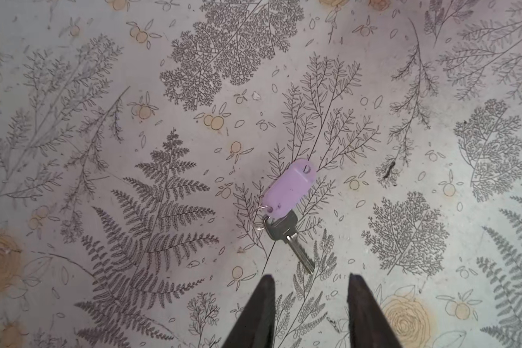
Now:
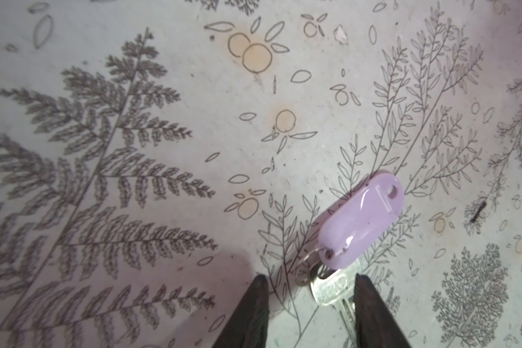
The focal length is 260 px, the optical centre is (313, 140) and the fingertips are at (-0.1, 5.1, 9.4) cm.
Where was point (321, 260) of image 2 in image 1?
[267, 214]
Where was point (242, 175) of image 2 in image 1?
[220, 177]
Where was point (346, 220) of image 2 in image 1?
[277, 190]
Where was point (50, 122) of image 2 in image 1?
[149, 172]
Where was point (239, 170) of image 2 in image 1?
[218, 175]
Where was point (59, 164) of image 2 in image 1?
[153, 187]
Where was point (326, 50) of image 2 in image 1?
[249, 106]
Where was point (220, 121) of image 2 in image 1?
[206, 155]
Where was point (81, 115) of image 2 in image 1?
[158, 167]
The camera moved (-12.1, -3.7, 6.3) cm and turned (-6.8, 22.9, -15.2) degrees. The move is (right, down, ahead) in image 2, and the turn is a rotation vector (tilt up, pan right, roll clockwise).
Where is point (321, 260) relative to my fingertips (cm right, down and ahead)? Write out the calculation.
Match in image 1: (267, 214)
Lens distortion: small
Corrected for the turn = (267, 214) rotated by (6.8, -22.9, 15.2) degrees = (131, 160)
Parallax in x = 131 - 321 = -190 px
Pixels from centre = 131 - 313 = -182 px
Depth = (focal length · move right - pixels from centre · move ahead) / parallax = (260 · (-12.1) - (-182) · 6.3) / (-190) = (-3146 - (-1146.6)) / (-190) = -1999.4 / (-190) = 10.5 cm
Right of the camera ≈ 0.3 cm
Down from the camera ≈ 4.5 cm
Offset = (right, down, depth) - fingertips = (0.3, 4.5, 10.5) - (-0.1, 5.1, 9.4) = (0.4, -0.6, 1.1) cm
Between the fingers? maybe
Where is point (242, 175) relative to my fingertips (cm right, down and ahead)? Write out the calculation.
Match in image 1: (220, 177)
Lens distortion: small
Corrected for the turn = (220, 177) rotated by (6.8, -22.9, 15.2) degrees = (72, 103)
Parallax in x = 72 - 242 = -170 px
Pixels from centre = 72 - 313 = -241 px
Depth = (focal length · move right - pixels from centre · move ahead) / parallax = (260 · (-12.1) - (-241) · 6.3) / (-170) = (-3146 - (-1518.3)) / (-170) = -1627.7 / (-170) = 9.6 cm
Right of the camera = (x - centre x) · depth / focal length = (242 - 313) · 9.6 / 260 = -2.6 cm
Down from the camera = (y - centre y) · depth / focal length = (175 - 140) · 9.6 / 260 = 1.3 cm
Offset = (right, down, depth) - fingertips = (-2.6, 1.3, 9.6) - (-0.1, 5.1, 9.4) = (-2.5, -3.8, 0.2) cm
Between the fingers? no
